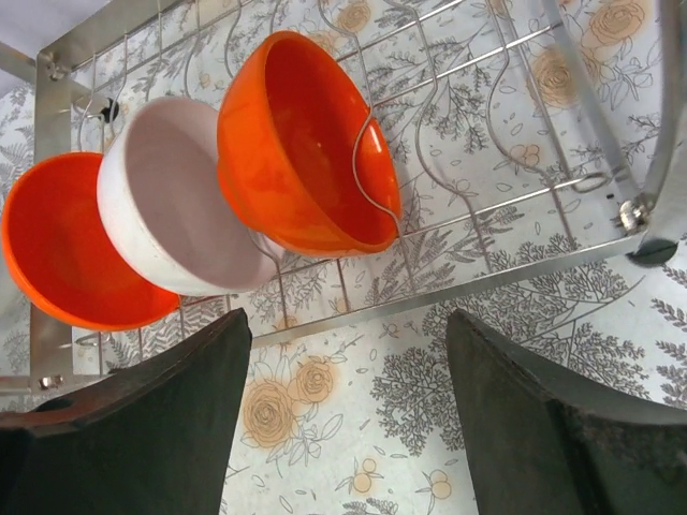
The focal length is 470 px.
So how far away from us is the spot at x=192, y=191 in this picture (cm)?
Around 24.5 cm.

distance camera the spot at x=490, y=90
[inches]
Around 11.2 in.

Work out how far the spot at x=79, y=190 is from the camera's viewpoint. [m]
Around 0.279 m.

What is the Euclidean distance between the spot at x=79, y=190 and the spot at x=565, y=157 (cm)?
Around 28.4 cm.

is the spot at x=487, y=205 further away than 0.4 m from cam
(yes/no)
No.

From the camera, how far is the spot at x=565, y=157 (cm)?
Around 25.9 cm.

